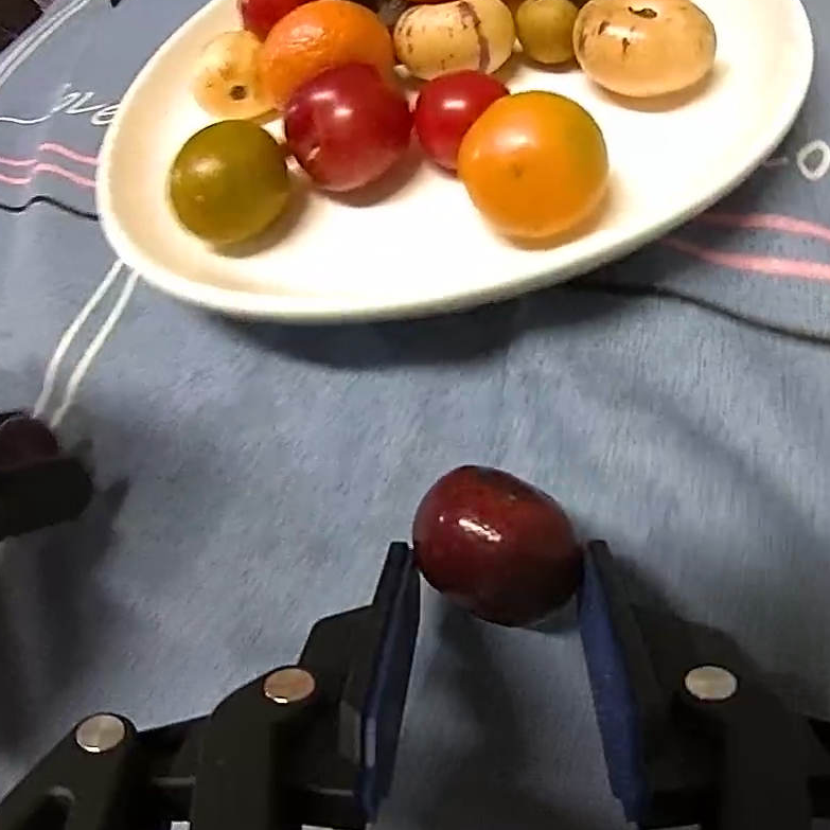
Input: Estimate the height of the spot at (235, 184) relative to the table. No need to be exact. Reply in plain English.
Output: Measured up from the table, the spot at (235, 184) is at 3 cm.
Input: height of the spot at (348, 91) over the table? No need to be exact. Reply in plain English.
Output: Relative to the table, the height of the spot at (348, 91) is 4 cm.
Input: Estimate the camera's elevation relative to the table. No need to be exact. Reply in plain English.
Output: The camera is 14 cm above the table.
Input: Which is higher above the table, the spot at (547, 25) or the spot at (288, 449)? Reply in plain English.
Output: The one that's higher is the spot at (547, 25).
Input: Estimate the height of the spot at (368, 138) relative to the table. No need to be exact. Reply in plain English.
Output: The spot at (368, 138) is 3 cm above the table.
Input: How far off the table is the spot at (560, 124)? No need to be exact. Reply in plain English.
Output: The spot at (560, 124) is 4 cm above the table.
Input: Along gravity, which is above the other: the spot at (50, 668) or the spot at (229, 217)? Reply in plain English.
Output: The one that's higher is the spot at (229, 217).
